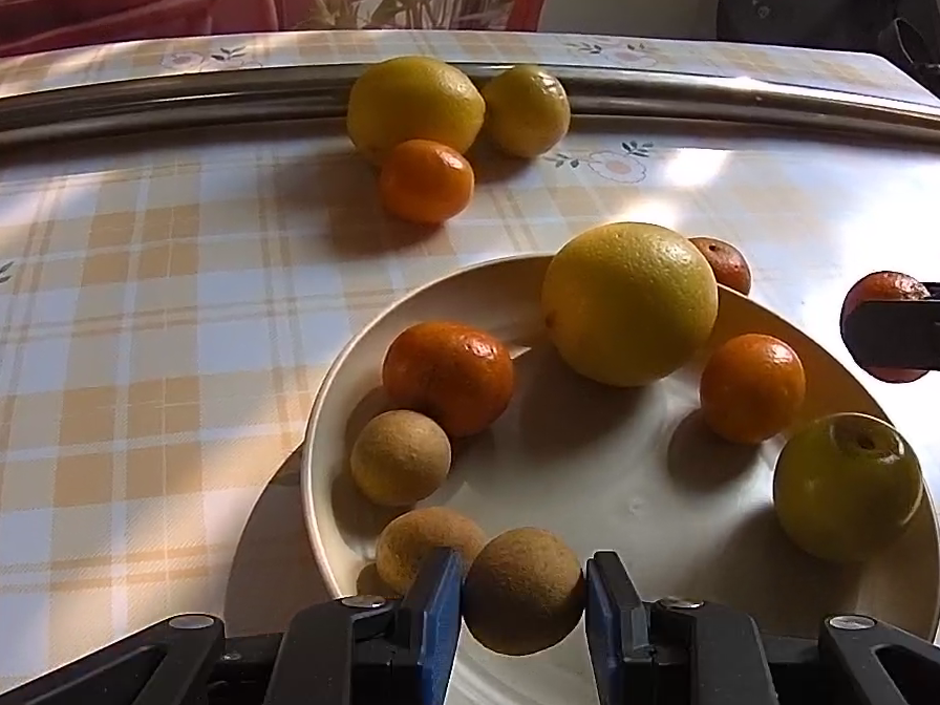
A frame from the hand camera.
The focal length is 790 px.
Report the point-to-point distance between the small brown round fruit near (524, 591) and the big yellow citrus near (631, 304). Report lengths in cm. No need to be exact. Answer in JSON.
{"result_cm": 13}
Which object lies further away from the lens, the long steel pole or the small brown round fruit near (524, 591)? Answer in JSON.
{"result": "long steel pole"}
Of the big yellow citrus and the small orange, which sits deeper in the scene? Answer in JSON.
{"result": "small orange"}
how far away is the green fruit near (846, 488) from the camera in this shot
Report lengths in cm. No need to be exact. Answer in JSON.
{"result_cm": 22}
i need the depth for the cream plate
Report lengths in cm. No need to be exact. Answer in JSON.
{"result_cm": 24}
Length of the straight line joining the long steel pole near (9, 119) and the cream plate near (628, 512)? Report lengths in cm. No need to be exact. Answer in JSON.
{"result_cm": 34}
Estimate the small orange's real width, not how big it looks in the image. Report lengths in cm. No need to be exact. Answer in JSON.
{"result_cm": 4}
